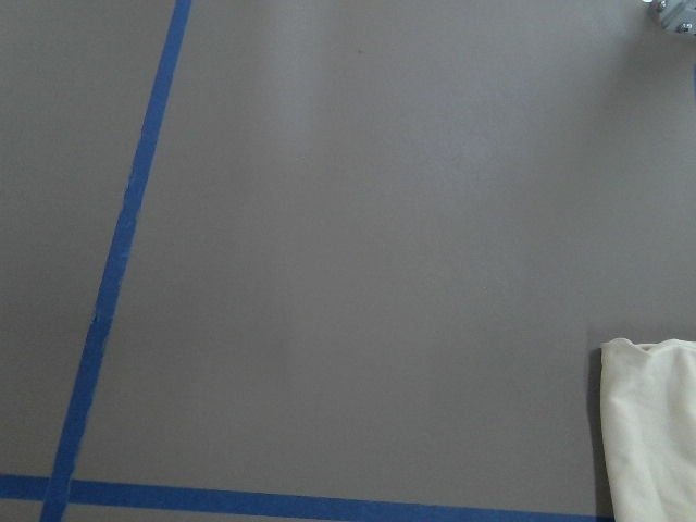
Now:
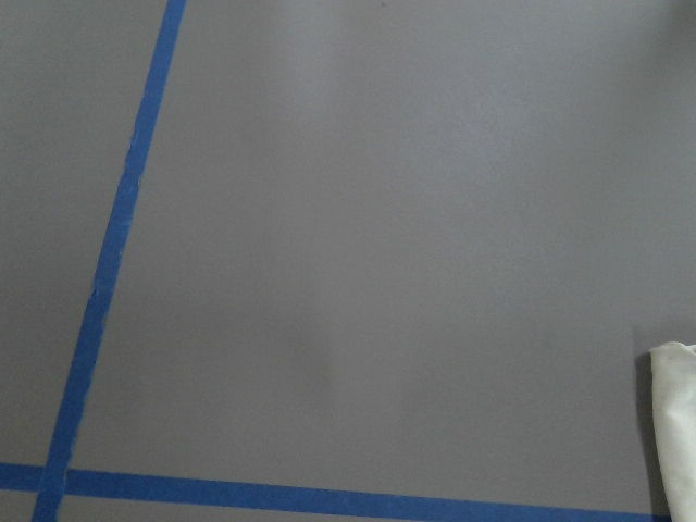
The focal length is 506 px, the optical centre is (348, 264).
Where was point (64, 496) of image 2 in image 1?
[68, 504]
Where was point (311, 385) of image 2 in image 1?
[293, 401]
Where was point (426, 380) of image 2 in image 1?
[398, 395]
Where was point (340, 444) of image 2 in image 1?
[319, 455]
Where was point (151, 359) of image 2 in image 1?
[147, 379]
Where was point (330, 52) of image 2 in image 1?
[311, 96]
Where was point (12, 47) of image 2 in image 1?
[20, 94]
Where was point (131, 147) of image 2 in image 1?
[129, 185]
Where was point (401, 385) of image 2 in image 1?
[375, 401]
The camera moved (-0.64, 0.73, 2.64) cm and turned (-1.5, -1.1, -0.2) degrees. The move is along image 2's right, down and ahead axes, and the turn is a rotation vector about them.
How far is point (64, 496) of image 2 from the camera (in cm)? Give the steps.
Match in image 1: (68, 504)
Lens distortion: small
Without the rotation = (68, 504) rotated by (1.5, 1.1, 0.2) degrees = (83, 485)
Shift in x = 83 - 64 = 19 px
Pixels from centre = 83 - 348 = -265 px
Depth = (focal length * move right - pixels from centre * move ahead) / shift = (506 * (-0.64) - (-265) * 2.64) / 19 = (-323.84 - (-699.6)) / 19 = 375.76 / 19 = 19.8 cm
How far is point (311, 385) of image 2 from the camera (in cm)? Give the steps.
Match in image 1: (293, 401)
Lens distortion: small
Without the rotation = (293, 401) rotated by (1.5, 1.1, 0.2) degrees = (303, 386)
Shift in x = 303 - 311 = -8 px, too small to triangulate
Depth ~ 23.3 cm
